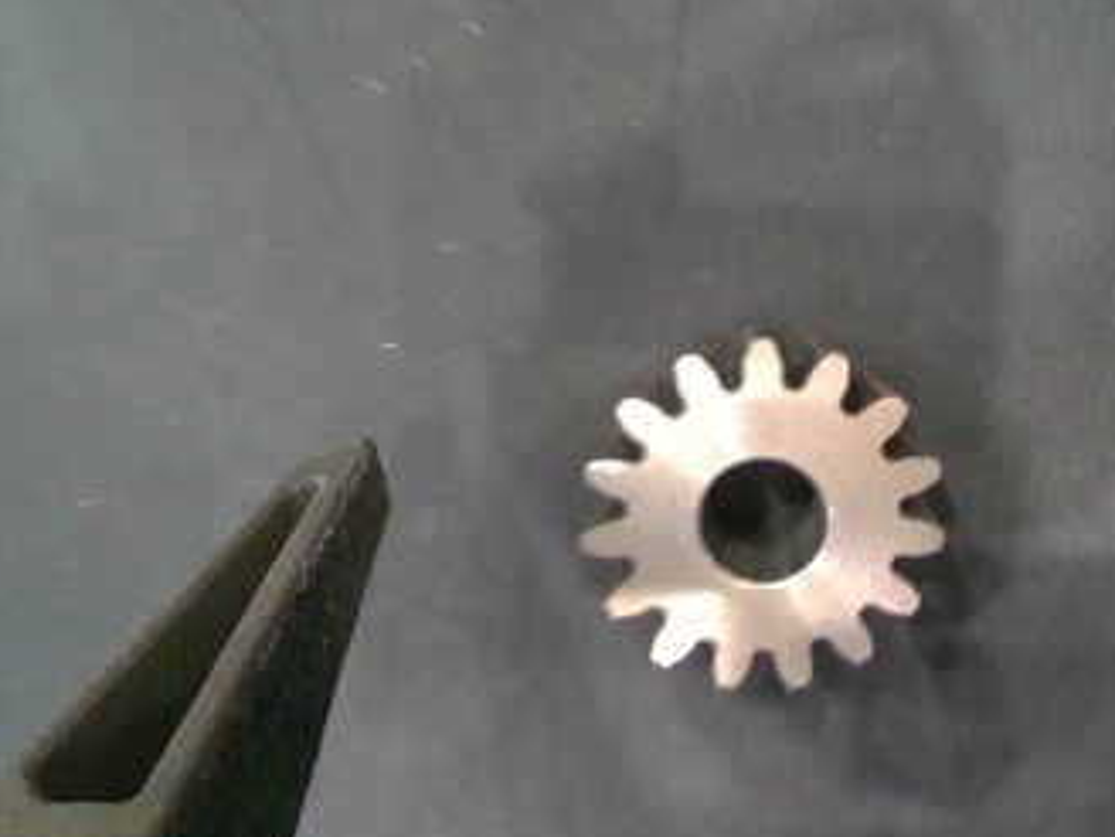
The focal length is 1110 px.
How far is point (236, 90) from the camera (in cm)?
14.3
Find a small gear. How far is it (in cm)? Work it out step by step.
Pixel: (759, 532)
Edges: (621, 506), (934, 521)
Apparent size = √((934 - 621)² + (521 - 506)²) = 313 px
Real size ≈ 3.8 cm
Distance from the camera = focal length × real size / apparent size = 1110 × 3.8 / 313 = 13.5 cm
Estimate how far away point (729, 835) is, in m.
0.169
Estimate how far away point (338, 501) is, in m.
0.113
